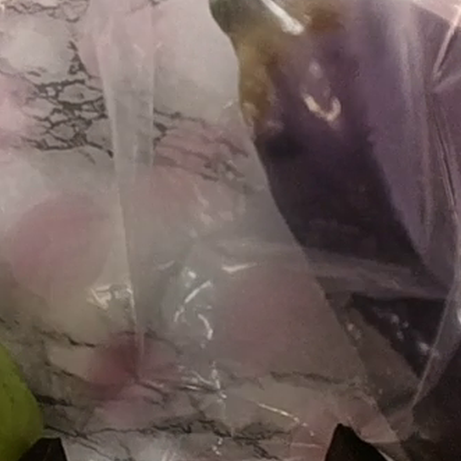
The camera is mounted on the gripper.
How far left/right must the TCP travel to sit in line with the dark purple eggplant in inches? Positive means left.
-2.1
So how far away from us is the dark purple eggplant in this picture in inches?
4.1
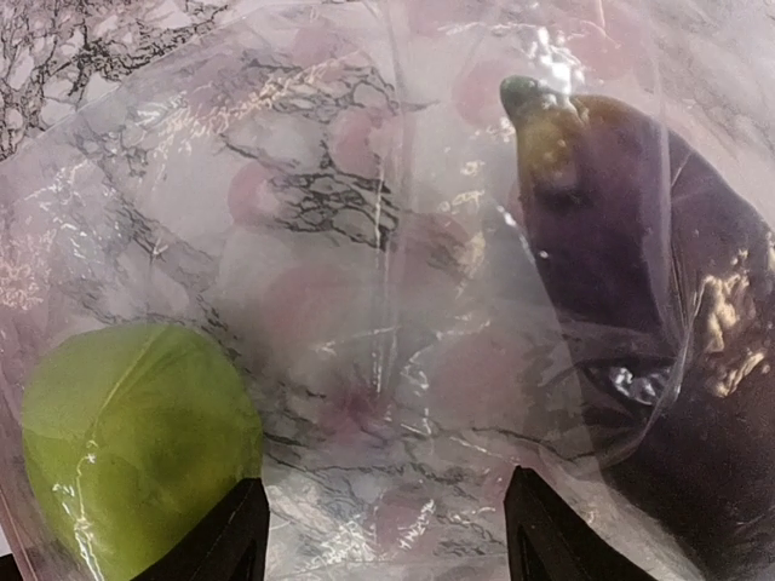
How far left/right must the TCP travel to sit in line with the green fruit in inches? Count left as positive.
2.1
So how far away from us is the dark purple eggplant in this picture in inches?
4.6
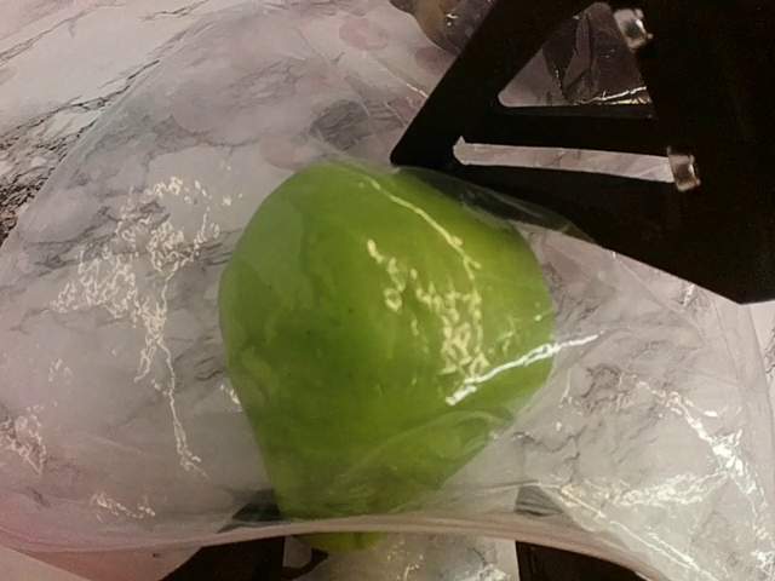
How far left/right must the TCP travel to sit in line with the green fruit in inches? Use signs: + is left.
0.1
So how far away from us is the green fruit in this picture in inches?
3.0
